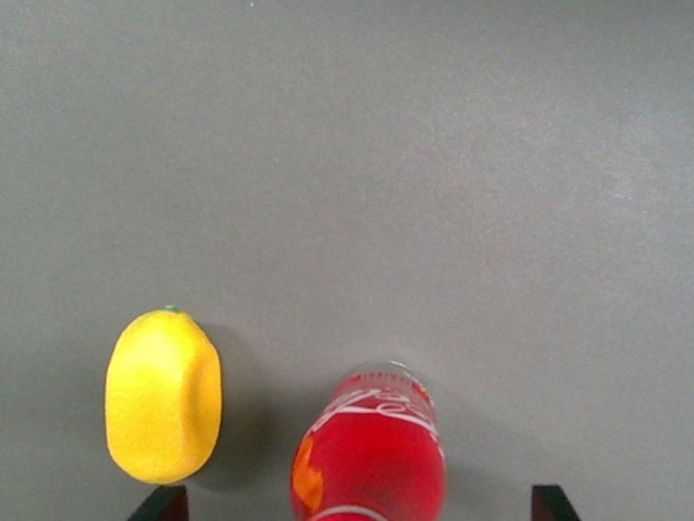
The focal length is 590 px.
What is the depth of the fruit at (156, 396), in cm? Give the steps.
True size: about 5.2 cm
Endpoints: (105, 396), (220, 396)
Size in pixels = 220 - 105 = 115 px
Distance from the camera = focal length * true size / size in pixels = 590 * 5.2 / 115 = 26.7 cm
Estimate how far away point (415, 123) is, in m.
0.29
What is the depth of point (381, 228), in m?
0.29
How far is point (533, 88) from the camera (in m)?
0.29
